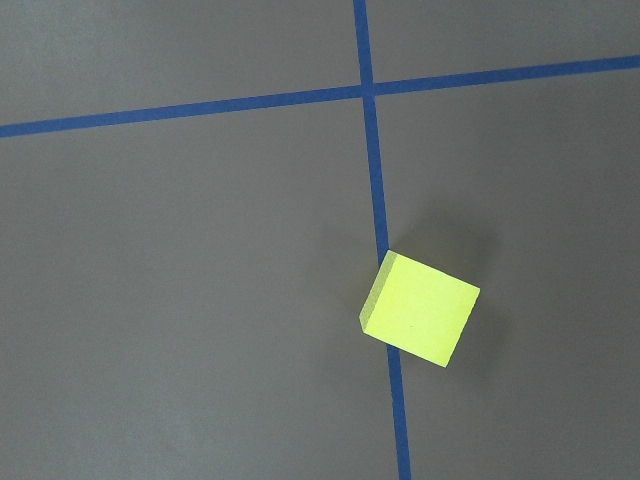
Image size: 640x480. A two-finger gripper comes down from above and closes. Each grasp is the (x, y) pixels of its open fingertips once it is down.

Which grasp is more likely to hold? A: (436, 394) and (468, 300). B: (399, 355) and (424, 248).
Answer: B

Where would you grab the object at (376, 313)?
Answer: [[363, 281], [467, 325]]

